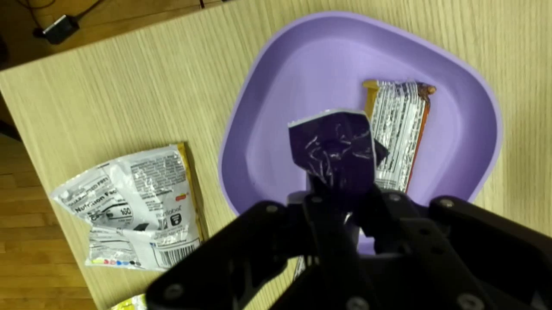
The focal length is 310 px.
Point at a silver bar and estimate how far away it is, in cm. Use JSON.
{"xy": [397, 133], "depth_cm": 22.0}
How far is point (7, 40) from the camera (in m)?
1.08
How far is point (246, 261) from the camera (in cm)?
10.2
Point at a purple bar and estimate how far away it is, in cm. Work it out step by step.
Position in the image: (330, 141)
Opposite edges: (328, 113), (339, 192)
Size in the image = √((339 - 328)² + (192 - 113)²) = 80 px
True size ≈ 3.5 cm
Distance = focal length · true size / size in the image = 310 · 3.5 / 80 = 13.6 cm
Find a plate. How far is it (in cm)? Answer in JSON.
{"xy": [297, 86], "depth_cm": 25.2}
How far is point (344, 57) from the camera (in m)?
0.24
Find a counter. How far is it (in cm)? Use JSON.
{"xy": [129, 107], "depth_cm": 28.2}
